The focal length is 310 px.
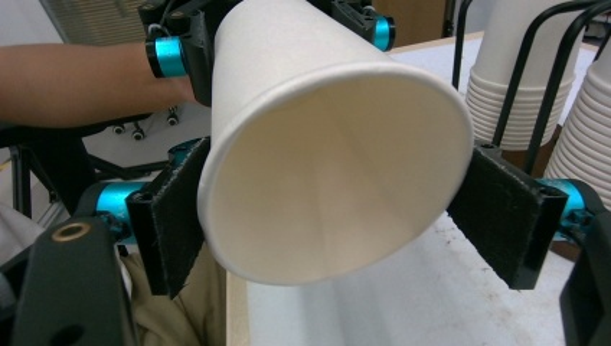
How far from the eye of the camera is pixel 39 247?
0.061 m

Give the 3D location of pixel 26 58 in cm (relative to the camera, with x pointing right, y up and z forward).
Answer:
(-25.4, 10.4, 28.4)

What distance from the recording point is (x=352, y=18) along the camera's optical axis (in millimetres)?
134

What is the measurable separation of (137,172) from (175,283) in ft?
5.159

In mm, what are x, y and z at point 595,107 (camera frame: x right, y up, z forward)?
(161, 36, 172)

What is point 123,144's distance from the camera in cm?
172.1

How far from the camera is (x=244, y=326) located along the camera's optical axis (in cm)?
19.2

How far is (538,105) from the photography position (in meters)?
0.244

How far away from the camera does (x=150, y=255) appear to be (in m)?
0.071

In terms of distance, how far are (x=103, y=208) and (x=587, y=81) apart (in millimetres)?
242

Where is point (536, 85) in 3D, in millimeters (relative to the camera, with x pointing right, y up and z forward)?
(177, 66, 238)

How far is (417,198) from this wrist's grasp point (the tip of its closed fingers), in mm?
31

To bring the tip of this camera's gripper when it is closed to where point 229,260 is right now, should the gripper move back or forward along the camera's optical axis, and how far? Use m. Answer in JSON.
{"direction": "back", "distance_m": 0.025}

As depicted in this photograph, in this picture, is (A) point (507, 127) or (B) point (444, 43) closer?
(A) point (507, 127)

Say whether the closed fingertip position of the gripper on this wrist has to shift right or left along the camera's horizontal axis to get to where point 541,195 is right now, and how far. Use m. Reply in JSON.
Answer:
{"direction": "right", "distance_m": 0.043}

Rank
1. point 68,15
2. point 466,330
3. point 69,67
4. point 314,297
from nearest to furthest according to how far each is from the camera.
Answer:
point 466,330 → point 314,297 → point 69,67 → point 68,15

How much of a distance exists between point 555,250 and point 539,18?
0.493 ft

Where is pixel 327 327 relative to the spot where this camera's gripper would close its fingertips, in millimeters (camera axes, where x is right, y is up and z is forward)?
(5, -85, 72)

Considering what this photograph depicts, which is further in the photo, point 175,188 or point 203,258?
point 203,258

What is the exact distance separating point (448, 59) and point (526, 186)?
0.485 meters

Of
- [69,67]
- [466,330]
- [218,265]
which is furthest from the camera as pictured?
[218,265]

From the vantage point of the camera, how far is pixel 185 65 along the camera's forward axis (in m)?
0.119

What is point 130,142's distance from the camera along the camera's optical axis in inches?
68.51

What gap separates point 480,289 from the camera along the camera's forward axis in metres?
0.190

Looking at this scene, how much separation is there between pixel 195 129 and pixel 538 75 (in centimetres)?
172.3

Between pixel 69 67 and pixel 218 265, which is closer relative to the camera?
pixel 69 67

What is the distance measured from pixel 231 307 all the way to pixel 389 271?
10.7 centimetres
